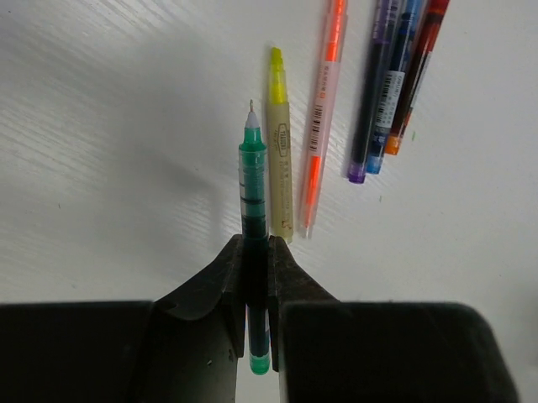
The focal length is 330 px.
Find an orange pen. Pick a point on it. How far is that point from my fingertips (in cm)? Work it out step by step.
Where the fingertips would meet: pixel (258, 242), depth ~ 14.9 cm
Orange pen: pixel (337, 17), depth ~ 15.5 cm
Forward = object depth - fingertip depth = 15.5 - 14.9 = 0.6 cm
Right of the fingertips ~ 3.7 cm
Down from the fingertips ~ -10.6 cm
Distance = sqrt(forward**2 + right**2 + down**2) = sqrt(0.6**2 + 3.7**2 + (-10.6)**2) = 11.2 cm
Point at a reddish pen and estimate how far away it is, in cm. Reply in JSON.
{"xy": [435, 12], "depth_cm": 16.7}
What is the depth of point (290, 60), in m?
0.161
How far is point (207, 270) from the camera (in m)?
0.100
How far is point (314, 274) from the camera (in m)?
0.220
